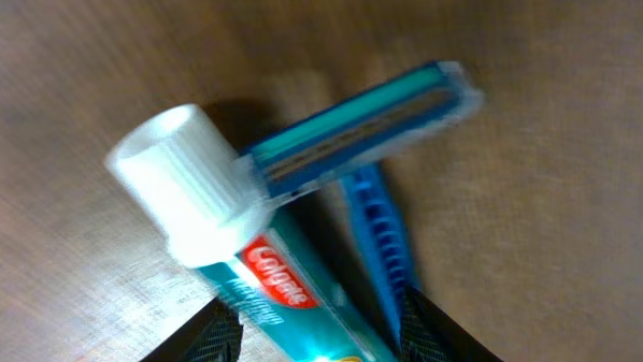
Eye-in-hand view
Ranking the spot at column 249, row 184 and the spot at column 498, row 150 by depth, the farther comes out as the spot at column 498, row 150.
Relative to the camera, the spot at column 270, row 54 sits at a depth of 70 millimetres.
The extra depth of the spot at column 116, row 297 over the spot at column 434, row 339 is 22 millimetres.
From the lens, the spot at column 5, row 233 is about 75 millimetres away.
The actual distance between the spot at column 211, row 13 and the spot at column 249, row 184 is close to 32 millimetres.
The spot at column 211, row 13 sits 65 millimetres from the camera.
